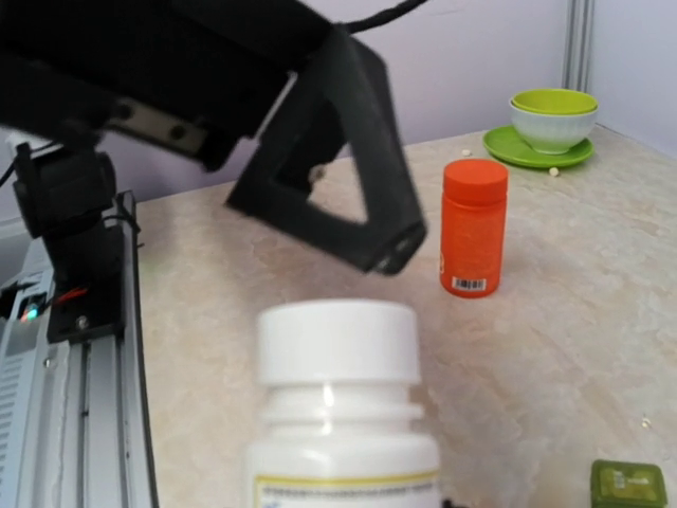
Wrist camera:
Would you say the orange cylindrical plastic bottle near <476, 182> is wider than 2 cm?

Yes

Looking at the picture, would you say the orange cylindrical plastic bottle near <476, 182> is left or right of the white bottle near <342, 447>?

Right

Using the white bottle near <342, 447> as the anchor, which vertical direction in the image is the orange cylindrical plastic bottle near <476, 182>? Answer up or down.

Up

